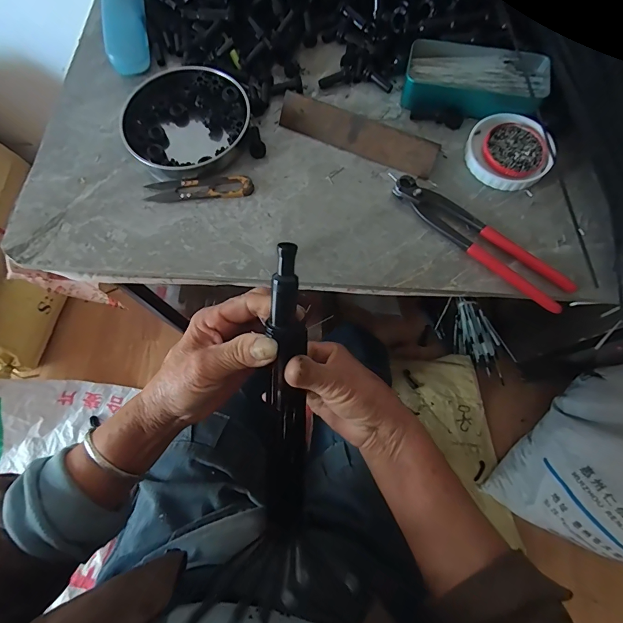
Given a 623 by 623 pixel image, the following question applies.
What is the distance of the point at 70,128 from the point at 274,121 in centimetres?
25.0

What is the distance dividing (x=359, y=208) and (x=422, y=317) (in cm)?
83.9

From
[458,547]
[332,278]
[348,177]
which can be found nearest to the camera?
[458,547]

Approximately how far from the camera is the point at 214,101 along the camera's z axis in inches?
17.14

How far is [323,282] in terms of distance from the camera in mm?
373

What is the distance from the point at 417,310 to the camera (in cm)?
118.1

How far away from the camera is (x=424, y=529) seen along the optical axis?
0.931 ft

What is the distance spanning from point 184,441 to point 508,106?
1.794 ft

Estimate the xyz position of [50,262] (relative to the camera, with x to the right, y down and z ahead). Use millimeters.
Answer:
(-276, -52, 392)

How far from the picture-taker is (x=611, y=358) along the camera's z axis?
0.851 m

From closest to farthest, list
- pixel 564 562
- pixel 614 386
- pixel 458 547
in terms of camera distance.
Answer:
pixel 458 547 → pixel 614 386 → pixel 564 562

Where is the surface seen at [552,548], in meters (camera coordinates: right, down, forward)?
(0.687, 0.676, 1.059)

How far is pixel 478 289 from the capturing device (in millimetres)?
366

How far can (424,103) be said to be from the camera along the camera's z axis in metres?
0.423

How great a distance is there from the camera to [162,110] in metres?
0.449

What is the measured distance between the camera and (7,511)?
262 millimetres

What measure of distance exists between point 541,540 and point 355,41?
1.333 meters

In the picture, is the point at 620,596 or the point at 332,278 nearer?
the point at 332,278

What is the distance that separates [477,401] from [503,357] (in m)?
0.150

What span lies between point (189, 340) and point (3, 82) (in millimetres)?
1307

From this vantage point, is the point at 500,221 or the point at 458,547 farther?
the point at 500,221

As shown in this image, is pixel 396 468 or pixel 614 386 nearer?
pixel 396 468

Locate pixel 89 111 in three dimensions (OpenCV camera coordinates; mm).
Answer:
(-276, -249, 462)
